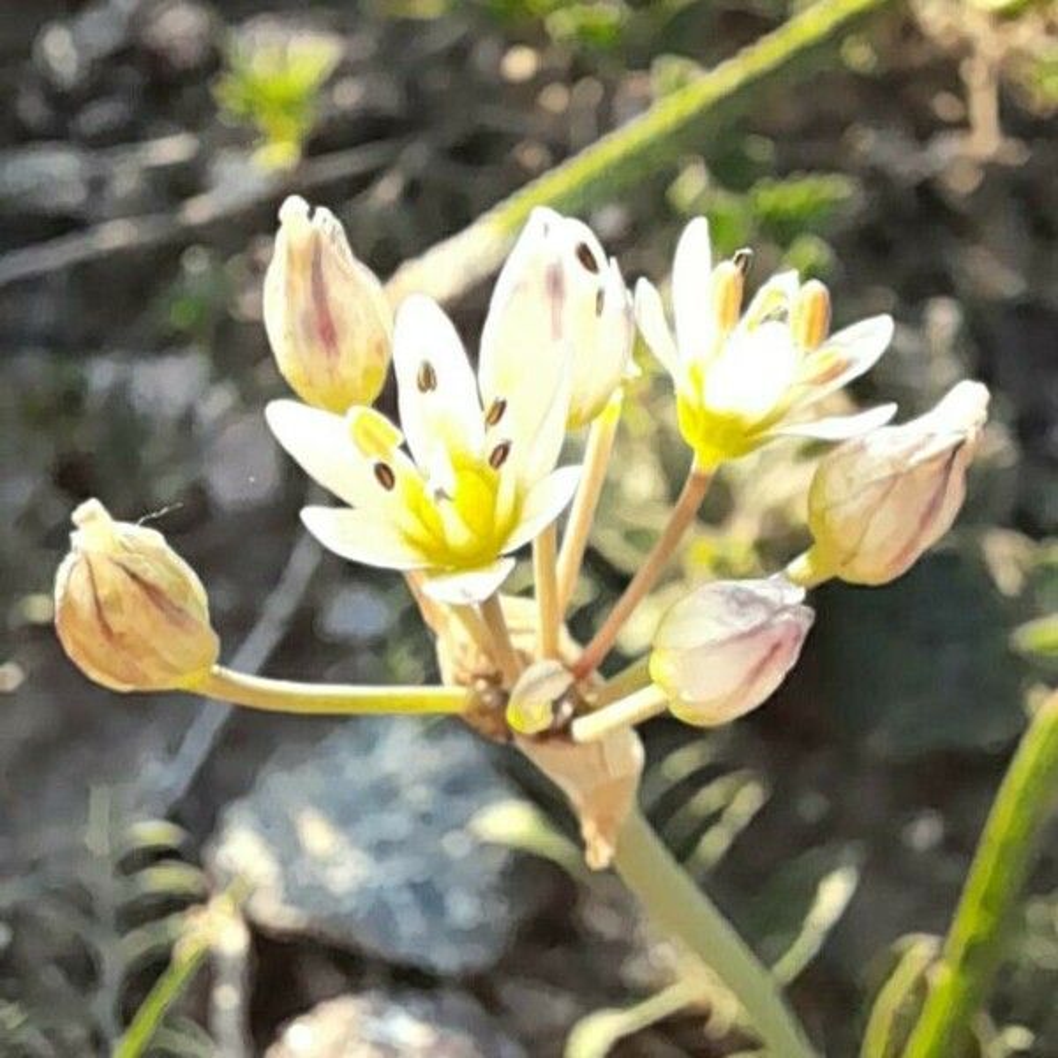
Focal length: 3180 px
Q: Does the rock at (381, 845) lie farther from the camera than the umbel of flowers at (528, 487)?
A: yep
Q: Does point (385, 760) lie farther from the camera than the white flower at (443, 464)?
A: yep
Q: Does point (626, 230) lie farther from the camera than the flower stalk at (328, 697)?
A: yep
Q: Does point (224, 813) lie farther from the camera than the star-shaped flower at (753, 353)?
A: yep
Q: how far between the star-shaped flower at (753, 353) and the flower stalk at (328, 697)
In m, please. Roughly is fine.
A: roughly 0.03 meters
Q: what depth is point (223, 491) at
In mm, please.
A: roughly 259 millimeters
